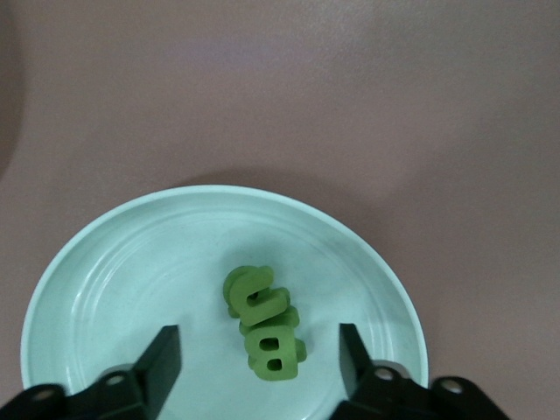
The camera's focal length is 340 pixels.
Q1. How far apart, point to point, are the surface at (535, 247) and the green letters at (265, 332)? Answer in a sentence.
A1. A straight line from the surface at (535, 247) to the green letters at (265, 332) would be 14 cm long.

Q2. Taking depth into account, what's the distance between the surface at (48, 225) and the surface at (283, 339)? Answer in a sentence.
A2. The vector from the surface at (48, 225) to the surface at (283, 339) has a length of 14 cm.

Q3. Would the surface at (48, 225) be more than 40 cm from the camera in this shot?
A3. No

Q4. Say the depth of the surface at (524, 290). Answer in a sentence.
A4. The camera sees the surface at (524, 290) at a depth of 18 cm.

